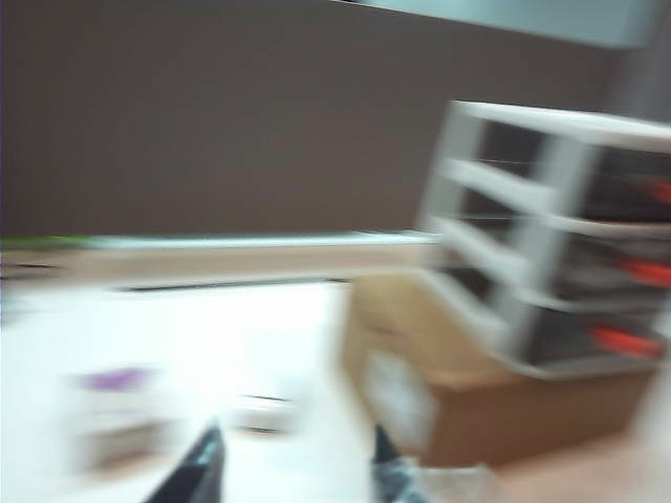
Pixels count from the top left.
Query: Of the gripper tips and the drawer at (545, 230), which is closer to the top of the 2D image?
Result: the drawer at (545, 230)
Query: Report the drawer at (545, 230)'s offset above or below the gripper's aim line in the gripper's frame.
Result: down 5 centimeters
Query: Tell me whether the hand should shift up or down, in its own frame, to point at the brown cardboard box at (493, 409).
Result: down
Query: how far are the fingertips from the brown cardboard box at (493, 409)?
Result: 26 centimeters
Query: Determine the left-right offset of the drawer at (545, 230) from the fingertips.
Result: right 13 centimeters
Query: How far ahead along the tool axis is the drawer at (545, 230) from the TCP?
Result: 20 centimeters
